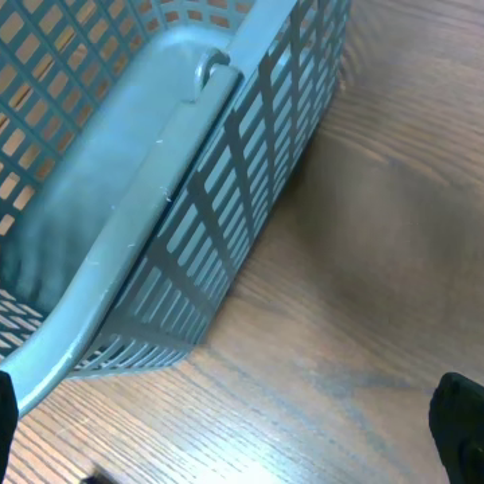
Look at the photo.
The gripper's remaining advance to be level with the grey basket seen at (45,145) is 36.9 centimetres.
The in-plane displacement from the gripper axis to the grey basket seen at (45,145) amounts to 17.8 centimetres to the left and 3.4 centimetres down.
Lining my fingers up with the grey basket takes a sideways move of 17.8 centimetres to the left.
